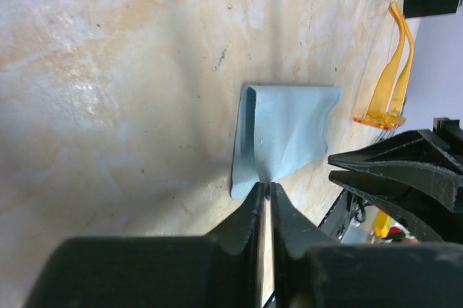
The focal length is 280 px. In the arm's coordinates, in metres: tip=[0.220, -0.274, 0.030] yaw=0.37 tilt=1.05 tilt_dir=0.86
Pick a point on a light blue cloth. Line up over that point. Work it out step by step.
Light blue cloth: at (284, 112)
Where the gripper would land: (239, 179)
Error right in the picture ~ 0.035 m
Error up in the picture ~ 0.032 m
Picture right, in the arm's axes = (cos(yaw), sin(yaw)) = (cos(0.37), sin(0.37)) = (0.932, 0.362)
Picture up, in the arm's axes = (-sin(yaw), cos(yaw)) = (-0.362, 0.932)
Move = error right * picture right + error up * picture up = 0.035 * (0.932, 0.362) + 0.032 * (-0.362, 0.932) = (0.021, 0.042) m
New position = tip + move = (0.220, -0.274) + (0.021, 0.042) = (0.241, -0.232) m
Length of the move = sqrt(0.021**2 + 0.042**2) = 0.047 m
Lined up before the move (within 0.02 m)? 0.047 >= 0.02, so no
